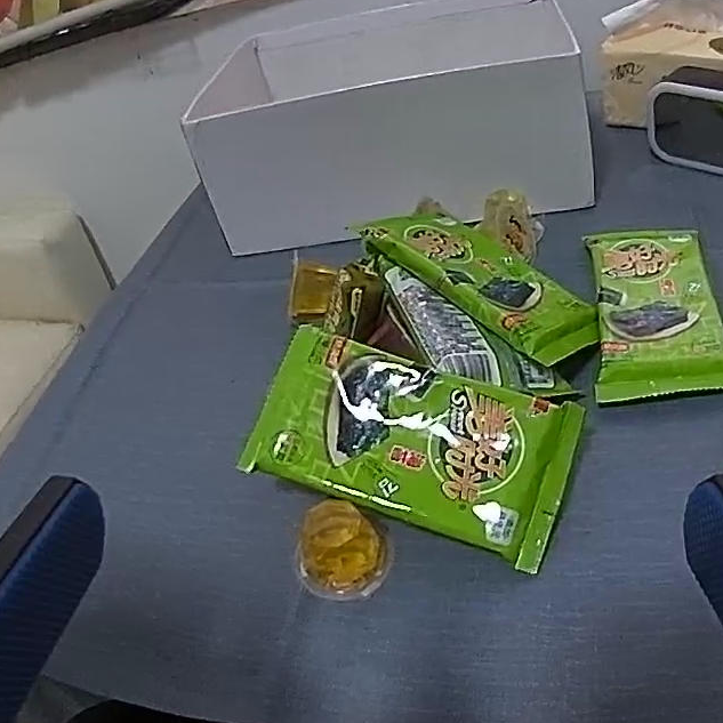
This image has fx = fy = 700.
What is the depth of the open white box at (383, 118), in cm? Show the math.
Actual span ≈ 28.4 cm
Edge pixels: (187, 146), (584, 91)
Span in the image = √((584 - 187)² + (146 - 91)²) = 401 px
Depth = focal length × actual span / span in the image = 700 × 28.4 / 401 = 49.6 cm
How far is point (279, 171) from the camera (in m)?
0.502
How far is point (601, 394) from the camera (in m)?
0.346
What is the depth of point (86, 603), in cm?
31.4
